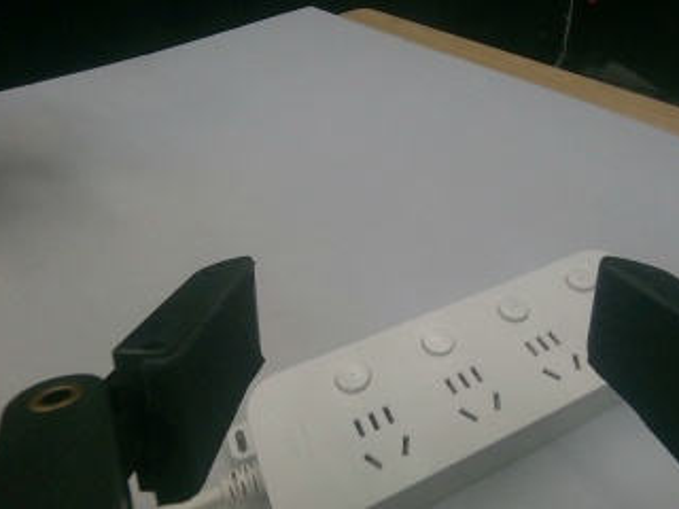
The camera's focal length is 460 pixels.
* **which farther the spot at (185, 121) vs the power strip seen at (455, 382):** spot at (185, 121)
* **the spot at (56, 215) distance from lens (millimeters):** 352
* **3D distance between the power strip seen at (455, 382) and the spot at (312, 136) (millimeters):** 281
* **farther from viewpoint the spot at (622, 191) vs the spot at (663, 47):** spot at (663, 47)
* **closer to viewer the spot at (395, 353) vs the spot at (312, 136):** spot at (395, 353)
